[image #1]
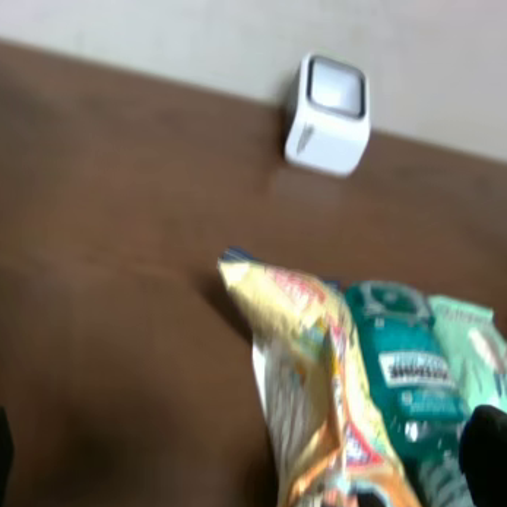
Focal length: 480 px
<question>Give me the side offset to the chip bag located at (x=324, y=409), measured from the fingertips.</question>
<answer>right by 5.0cm</answer>
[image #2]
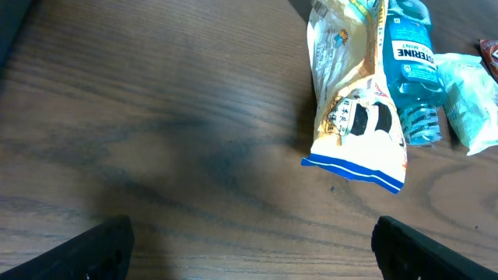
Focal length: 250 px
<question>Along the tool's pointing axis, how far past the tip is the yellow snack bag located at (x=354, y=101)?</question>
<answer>about 8.9cm</answer>
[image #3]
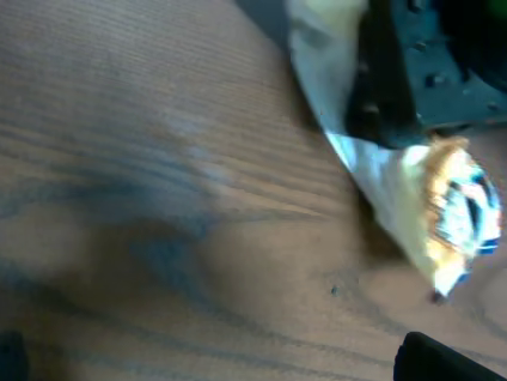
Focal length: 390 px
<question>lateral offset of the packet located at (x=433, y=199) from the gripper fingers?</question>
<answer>right by 11.8cm</answer>
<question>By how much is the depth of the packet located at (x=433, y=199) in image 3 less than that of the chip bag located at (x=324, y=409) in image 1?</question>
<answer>5.1cm</answer>
